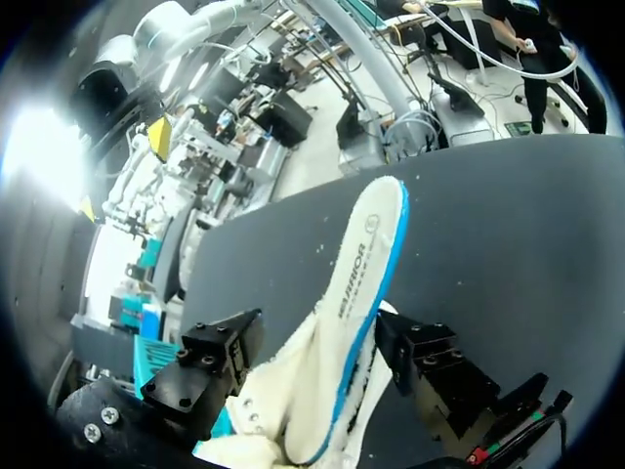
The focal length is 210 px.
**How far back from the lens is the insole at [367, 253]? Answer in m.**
0.11 m.

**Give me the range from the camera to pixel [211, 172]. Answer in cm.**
330 cm.

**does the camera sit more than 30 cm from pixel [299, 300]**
No.

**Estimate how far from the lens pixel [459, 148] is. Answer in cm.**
17 cm.

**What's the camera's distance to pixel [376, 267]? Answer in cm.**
10 cm.

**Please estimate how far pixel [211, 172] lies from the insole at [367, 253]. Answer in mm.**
3965 mm.

